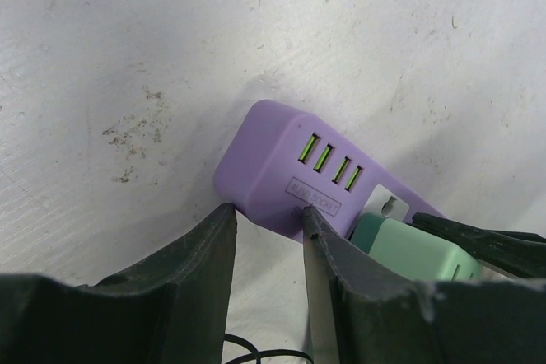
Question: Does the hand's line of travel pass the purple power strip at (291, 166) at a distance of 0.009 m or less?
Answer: Nope

